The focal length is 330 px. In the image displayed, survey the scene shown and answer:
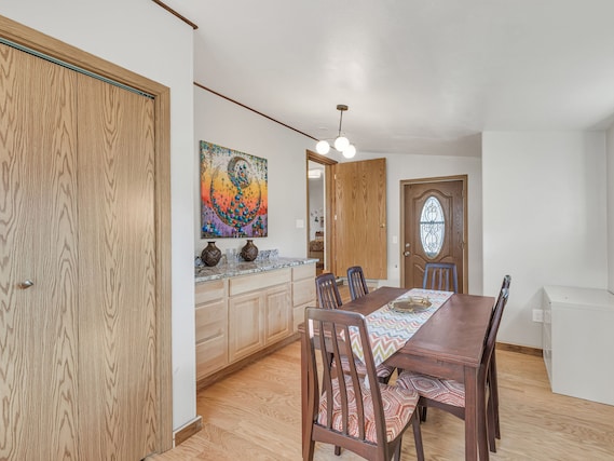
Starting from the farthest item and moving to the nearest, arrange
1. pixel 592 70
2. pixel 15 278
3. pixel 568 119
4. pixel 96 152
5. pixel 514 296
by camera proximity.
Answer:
pixel 514 296, pixel 568 119, pixel 592 70, pixel 96 152, pixel 15 278

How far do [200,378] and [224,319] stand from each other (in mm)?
470

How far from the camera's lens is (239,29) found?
2055 millimetres

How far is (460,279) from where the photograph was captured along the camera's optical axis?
15.6 feet

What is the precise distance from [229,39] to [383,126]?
2001 mm

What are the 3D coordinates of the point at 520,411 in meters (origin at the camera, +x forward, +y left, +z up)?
(2.24, -1.49, -1.26)

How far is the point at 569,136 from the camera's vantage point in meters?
3.08

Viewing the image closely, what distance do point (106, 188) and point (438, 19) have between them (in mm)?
1877

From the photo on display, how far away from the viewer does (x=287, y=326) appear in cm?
353

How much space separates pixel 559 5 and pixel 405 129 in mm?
2194

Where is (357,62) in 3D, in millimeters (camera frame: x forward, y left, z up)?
(2213, -345, 1131)

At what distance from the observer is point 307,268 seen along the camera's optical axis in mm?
3829

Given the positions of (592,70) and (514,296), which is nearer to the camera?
(592,70)

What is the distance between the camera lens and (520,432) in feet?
6.61

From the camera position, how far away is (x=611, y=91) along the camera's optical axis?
7.12 ft

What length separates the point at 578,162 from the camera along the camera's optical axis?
9.98ft

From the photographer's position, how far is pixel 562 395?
2.45 meters

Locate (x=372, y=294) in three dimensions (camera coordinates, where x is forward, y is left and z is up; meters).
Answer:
(2.71, -0.55, -0.52)

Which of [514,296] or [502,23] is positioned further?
[514,296]

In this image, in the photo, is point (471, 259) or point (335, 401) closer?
point (335, 401)

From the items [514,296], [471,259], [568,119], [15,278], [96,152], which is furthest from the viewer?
[471,259]

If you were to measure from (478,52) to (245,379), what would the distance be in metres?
2.91

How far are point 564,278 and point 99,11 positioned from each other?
4.06m
